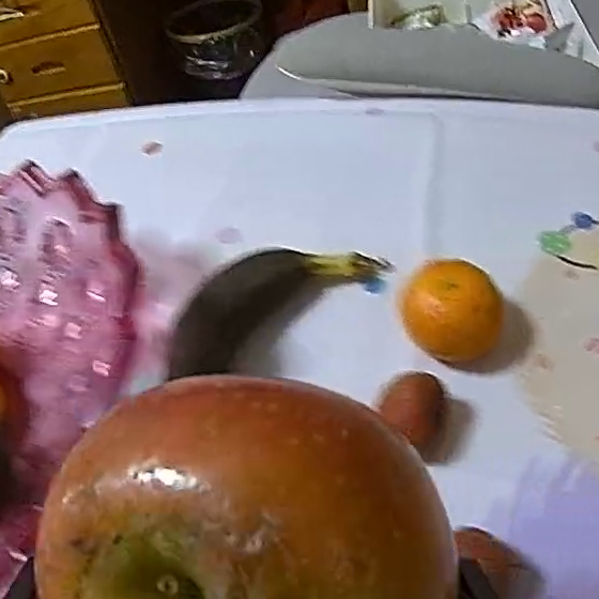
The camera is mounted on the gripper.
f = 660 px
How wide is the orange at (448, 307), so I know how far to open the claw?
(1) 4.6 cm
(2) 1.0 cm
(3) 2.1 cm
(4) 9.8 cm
(1) 4.6 cm
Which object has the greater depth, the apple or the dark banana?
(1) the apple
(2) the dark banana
(2) the dark banana
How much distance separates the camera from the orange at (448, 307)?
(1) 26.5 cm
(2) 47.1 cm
(1) 26.5 cm
